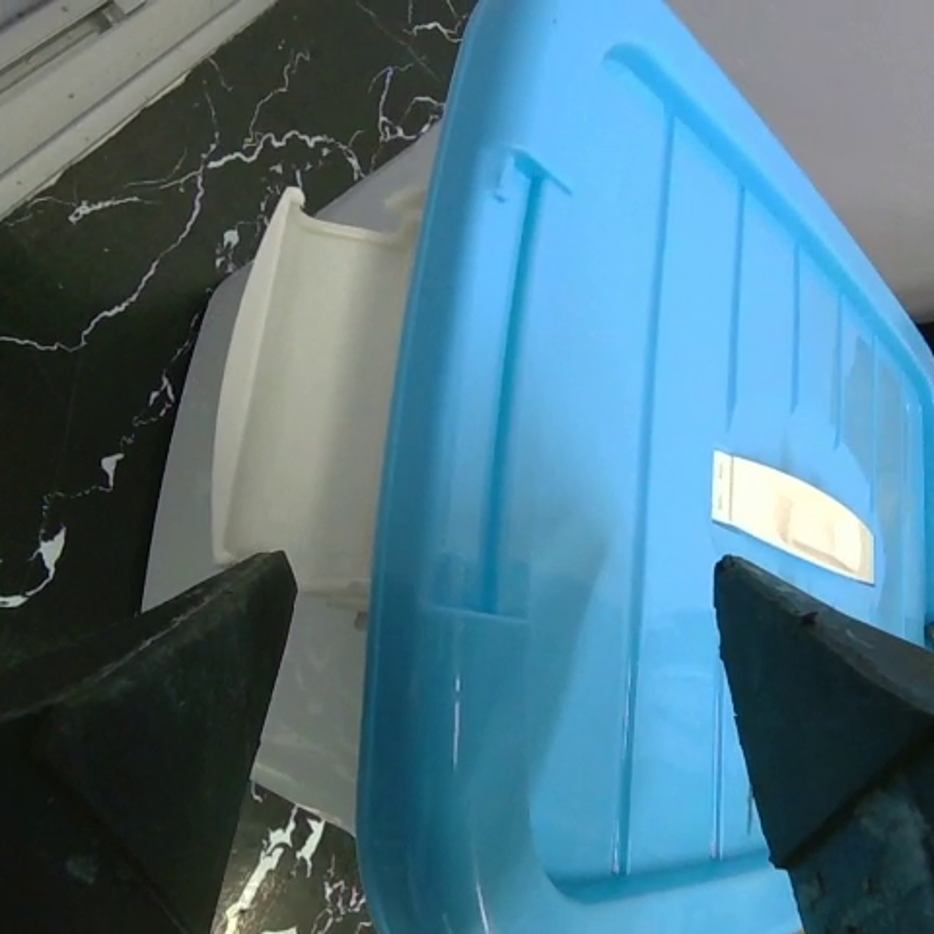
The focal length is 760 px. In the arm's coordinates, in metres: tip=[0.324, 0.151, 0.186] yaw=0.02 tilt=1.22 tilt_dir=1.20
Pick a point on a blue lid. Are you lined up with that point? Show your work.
Blue lid: pixel (645, 302)
Going straight down, the gripper lands at: (496, 572)
Gap right in the image: about 0.040 m
Gap up in the image: about 0.066 m
Image right, in the arm's axes = (cos(yaw), sin(yaw)) = (cos(0.02), sin(0.02)) = (1.000, 0.020)
Image up, in the arm's axes = (-sin(yaw), cos(yaw)) = (-0.020, 1.000)
Move = gap right * image right + gap up * image up = 0.040 * (1.000, 0.020) + 0.066 * (-0.020, 1.000) = (0.039, 0.067) m
New position = tip + move = (0.324, 0.151) + (0.039, 0.067) = (0.363, 0.218) m
Length of the move = sqrt(0.039^2 + 0.067^2) = 0.078 m
Lined up (within 0.02 m)? 0.078 >= 0.02, so no
